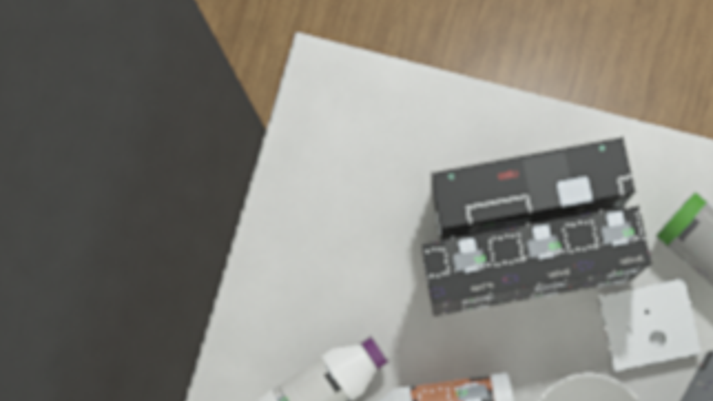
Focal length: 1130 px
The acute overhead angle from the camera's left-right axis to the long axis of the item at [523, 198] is 10°.
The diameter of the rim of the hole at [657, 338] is 1.7 cm.
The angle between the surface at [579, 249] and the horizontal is 0°.
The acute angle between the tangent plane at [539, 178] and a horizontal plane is 0°.
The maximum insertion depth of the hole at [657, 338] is 1.2 cm.
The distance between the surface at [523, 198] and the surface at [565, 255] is 7.0 cm.
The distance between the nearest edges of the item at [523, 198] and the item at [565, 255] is 1.5 cm.
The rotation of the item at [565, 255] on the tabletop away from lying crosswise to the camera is 10°.
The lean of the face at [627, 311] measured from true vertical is 90°.
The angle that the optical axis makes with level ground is 77°.
